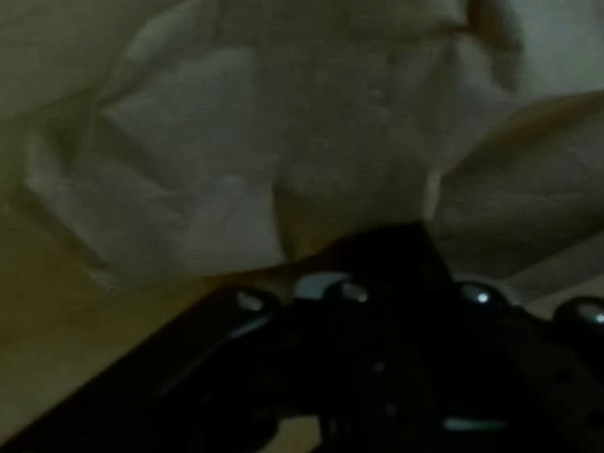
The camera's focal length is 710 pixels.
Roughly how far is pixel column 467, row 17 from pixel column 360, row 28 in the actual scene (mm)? Just about 21 mm.
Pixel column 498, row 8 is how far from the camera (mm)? Somewhere near 141 mm.
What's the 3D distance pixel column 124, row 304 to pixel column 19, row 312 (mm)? They're about 23 mm apart.
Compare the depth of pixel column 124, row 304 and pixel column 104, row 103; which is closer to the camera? Pixel column 104, row 103 is closer to the camera.
